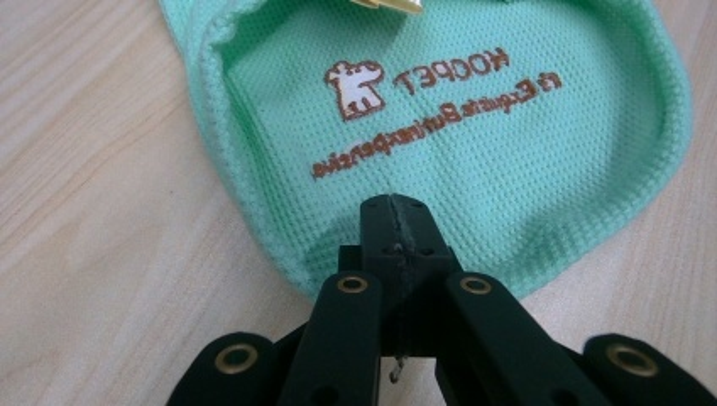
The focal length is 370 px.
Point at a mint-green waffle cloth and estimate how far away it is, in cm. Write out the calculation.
Position in the image: (491, 107)
Endpoints: (208, 148), (685, 148)
Size in the image = 685 - 208 = 477 px
Actual size ~ 16.2 cm
Depth = focal length * actual size / size in the image = 370 * 16.2 / 477 = 12.6 cm
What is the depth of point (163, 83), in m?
0.13
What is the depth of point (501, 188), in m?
0.12
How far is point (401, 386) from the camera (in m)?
0.09
